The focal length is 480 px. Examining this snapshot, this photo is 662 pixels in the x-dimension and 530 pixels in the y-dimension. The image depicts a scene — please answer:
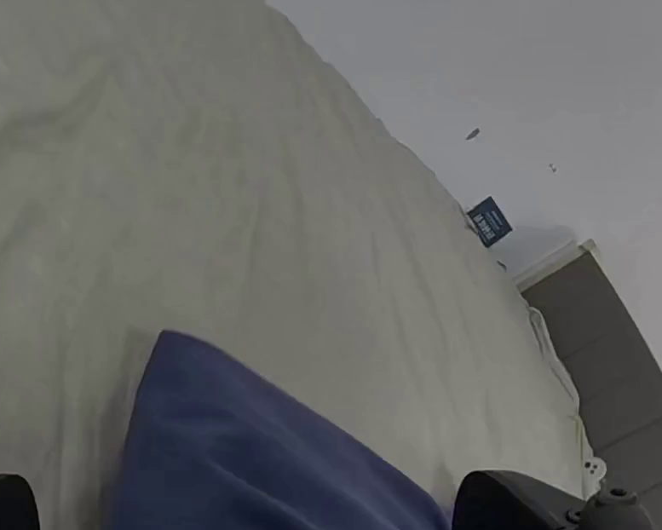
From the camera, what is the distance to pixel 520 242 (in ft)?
5.182

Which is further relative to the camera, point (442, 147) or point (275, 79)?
point (442, 147)

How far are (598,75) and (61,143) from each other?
4.747ft

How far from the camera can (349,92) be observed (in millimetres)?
994

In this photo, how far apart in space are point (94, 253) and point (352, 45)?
107.5 centimetres

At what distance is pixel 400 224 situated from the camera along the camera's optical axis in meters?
0.629

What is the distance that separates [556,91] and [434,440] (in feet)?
3.942

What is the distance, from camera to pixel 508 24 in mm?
1098

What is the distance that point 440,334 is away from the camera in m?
0.528

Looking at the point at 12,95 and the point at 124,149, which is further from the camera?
the point at 124,149

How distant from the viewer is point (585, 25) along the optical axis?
3.637 ft

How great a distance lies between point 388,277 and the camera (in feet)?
1.542

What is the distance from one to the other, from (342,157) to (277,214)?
25.7cm

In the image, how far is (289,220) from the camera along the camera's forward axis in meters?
0.342

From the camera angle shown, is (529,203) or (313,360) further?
(529,203)

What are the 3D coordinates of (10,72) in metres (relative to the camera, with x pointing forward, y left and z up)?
(0.174, 0.142, 0.089)

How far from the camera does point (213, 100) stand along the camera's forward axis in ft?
1.114

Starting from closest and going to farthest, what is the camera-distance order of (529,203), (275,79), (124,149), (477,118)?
1. (124,149)
2. (275,79)
3. (477,118)
4. (529,203)

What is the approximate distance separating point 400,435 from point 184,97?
273 mm

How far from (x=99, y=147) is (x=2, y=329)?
111 millimetres

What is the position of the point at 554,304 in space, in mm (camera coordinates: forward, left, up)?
(1465, -720, -127)

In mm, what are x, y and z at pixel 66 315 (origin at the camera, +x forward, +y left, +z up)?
(147, 89, -18)

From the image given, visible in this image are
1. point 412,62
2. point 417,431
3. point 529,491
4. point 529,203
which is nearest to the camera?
point 529,491
